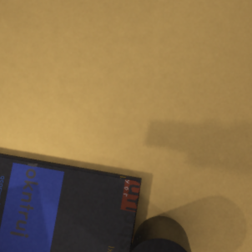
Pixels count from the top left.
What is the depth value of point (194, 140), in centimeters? 16.0 cm.
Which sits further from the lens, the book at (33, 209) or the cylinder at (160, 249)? The book.
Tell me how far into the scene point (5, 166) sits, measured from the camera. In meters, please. 0.162 m.
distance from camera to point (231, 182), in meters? 0.156 m.
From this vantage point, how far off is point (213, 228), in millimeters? 156 mm.
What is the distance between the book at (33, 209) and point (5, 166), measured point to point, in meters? 0.027 m.
